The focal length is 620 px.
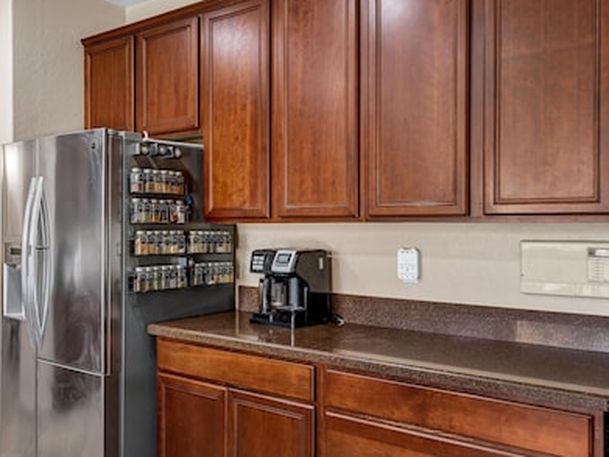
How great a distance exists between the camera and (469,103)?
2280 mm

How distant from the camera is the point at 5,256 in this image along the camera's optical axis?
3065mm

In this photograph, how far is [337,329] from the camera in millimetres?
2723

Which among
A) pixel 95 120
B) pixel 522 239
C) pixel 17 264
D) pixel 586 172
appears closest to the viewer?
pixel 586 172

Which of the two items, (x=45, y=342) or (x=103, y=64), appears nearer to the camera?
(x=45, y=342)

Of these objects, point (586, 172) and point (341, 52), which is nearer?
point (586, 172)

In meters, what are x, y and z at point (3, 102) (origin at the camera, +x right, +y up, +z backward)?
(-1.66, 0.70, -3.30)

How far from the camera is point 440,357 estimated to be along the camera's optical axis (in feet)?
7.14

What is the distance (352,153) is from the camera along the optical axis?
2.54 m

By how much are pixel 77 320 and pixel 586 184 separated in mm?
2099

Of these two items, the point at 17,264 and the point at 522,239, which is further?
the point at 17,264

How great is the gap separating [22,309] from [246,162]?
4.42ft

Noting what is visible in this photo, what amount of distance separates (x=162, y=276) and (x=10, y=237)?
0.90 metres

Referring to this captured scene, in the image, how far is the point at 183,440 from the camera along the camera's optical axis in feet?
8.82

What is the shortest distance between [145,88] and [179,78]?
10.6 inches

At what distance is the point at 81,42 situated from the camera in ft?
11.8

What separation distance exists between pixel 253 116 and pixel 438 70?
866mm

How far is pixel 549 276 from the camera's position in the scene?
2417 millimetres

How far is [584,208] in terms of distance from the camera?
208cm

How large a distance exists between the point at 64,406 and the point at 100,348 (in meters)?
0.39

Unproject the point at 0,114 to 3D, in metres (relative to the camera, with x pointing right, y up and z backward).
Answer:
(-1.68, 0.63, -3.31)

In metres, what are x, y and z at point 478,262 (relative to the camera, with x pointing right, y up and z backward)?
(0.70, -0.14, -2.60)

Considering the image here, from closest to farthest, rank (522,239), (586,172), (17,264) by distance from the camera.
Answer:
(586,172), (522,239), (17,264)
